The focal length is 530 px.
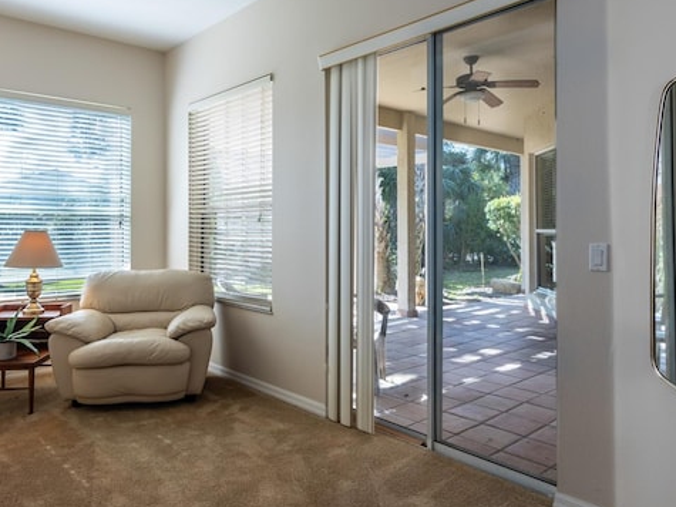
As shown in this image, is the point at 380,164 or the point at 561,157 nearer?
the point at 561,157

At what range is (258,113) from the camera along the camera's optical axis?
403cm

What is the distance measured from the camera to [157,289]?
413 cm

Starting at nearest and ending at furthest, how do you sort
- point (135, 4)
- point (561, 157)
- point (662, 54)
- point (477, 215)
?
1. point (662, 54)
2. point (561, 157)
3. point (477, 215)
4. point (135, 4)

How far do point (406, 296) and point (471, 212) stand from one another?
64cm

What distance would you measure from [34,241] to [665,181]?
3.89m

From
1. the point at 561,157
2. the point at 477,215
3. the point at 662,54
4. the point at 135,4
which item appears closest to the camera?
the point at 662,54

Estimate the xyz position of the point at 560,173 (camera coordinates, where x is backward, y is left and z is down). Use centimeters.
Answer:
(-236, -97, -36)

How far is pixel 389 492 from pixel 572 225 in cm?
144

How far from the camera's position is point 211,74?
4452 millimetres

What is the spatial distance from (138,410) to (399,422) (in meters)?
1.68

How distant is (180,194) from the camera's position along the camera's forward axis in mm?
4898

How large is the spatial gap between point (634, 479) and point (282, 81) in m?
3.07

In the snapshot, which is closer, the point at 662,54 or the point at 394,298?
the point at 662,54

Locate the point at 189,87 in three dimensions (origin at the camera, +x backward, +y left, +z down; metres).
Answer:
(-4.71, 1.34, -1.50)

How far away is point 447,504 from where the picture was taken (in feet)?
7.74

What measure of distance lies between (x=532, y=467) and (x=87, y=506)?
2.02 m

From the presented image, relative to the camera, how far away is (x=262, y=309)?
3985 millimetres

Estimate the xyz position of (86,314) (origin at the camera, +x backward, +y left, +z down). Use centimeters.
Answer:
(-369, 178, 42)

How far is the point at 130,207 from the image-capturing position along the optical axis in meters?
4.90

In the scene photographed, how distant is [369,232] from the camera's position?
319 cm

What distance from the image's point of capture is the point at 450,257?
288 centimetres

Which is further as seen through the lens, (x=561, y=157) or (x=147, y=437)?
(x=147, y=437)
